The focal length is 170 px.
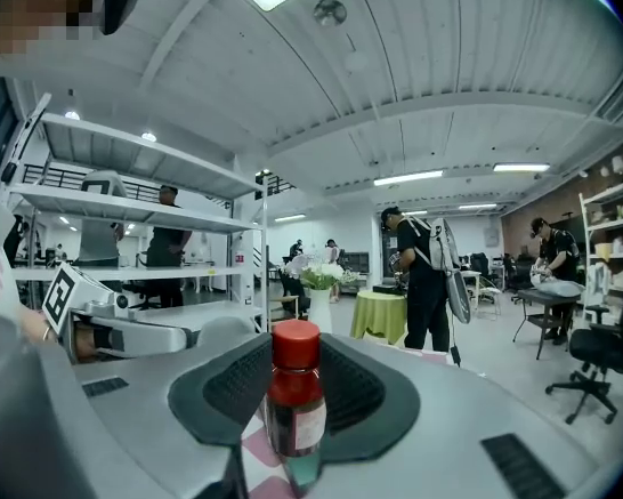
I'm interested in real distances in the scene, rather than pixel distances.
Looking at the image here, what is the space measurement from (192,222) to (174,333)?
145.5 centimetres

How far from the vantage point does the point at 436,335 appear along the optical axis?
132.7 centimetres

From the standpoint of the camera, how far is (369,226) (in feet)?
16.041

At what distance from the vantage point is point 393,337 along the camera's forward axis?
1.491 m

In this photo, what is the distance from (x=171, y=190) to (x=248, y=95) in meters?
1.384

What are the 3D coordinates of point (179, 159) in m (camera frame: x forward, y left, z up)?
(0.972, 0.957, 0.670)

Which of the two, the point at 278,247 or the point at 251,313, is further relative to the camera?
the point at 278,247

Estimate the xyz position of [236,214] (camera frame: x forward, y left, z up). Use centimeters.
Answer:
(200.5, 93.0, 44.6)

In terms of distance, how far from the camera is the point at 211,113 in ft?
5.407

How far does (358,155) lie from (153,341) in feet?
11.233

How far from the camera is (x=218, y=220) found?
1.264m

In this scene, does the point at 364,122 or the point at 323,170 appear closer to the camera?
the point at 364,122

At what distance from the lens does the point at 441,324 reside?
4.264 feet

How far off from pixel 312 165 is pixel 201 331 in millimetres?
3303

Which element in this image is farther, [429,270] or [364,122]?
[364,122]

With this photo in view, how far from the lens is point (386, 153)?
2491 millimetres

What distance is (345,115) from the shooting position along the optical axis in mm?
1913

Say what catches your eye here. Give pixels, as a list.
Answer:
- small bottle (294,409)
